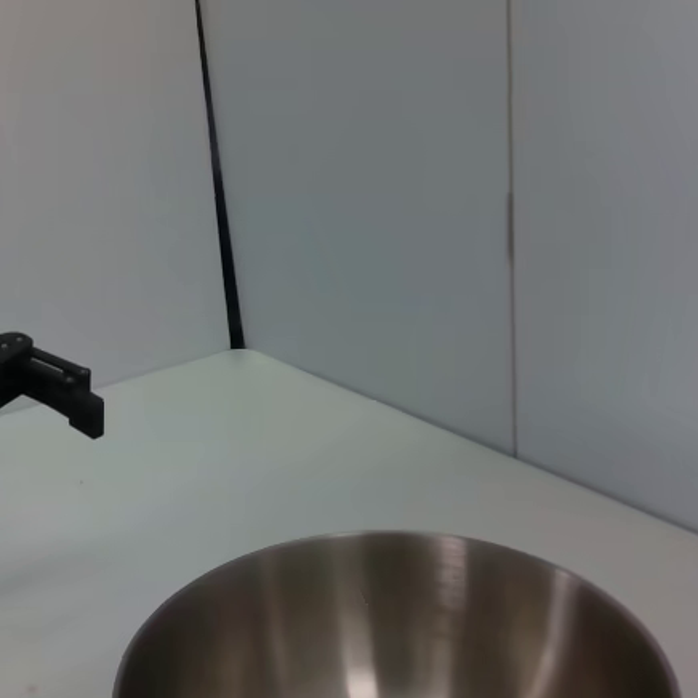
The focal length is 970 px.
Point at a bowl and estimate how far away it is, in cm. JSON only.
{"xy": [388, 618], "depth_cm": 48.6}
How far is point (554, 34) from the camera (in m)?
0.608
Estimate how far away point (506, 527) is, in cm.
65.9
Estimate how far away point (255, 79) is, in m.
0.905
